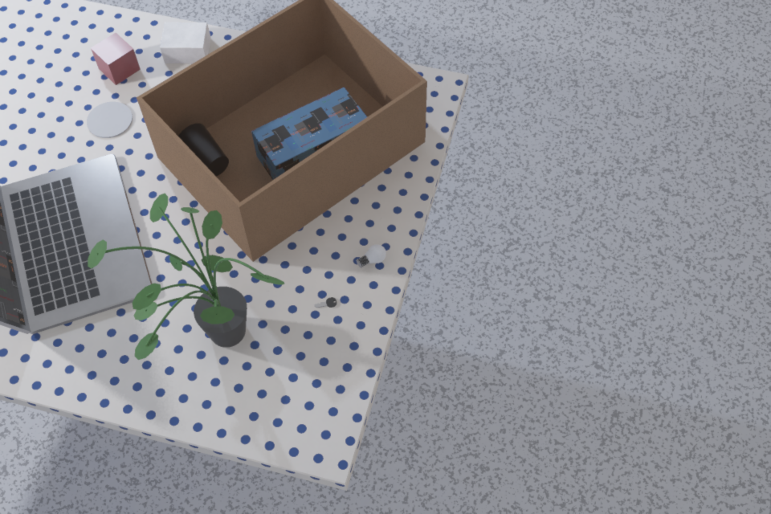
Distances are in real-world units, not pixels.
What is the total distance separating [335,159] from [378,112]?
10.7 cm

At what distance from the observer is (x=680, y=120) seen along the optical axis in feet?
8.78

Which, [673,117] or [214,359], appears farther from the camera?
[673,117]

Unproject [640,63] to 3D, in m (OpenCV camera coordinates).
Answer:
(0.722, -0.549, 2.784)

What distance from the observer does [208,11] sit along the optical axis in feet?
9.56

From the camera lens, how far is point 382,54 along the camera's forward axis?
1.75 meters

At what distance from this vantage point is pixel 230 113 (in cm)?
187.8

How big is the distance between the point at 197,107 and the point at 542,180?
1088mm

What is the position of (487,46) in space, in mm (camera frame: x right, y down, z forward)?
(292, -606, 2826)

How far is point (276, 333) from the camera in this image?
163.8 cm

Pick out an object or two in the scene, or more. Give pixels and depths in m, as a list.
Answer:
- cup (205,148): 1.761 m
- bulb (373,255): 1.682 m

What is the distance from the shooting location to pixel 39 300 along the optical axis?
1662 mm

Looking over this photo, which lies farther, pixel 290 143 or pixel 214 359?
pixel 290 143

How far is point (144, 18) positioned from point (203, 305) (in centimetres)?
74.2

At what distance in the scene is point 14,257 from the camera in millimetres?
1707

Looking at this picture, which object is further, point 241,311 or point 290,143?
point 290,143

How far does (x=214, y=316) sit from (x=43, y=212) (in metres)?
0.48

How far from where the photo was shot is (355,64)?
186.9 centimetres
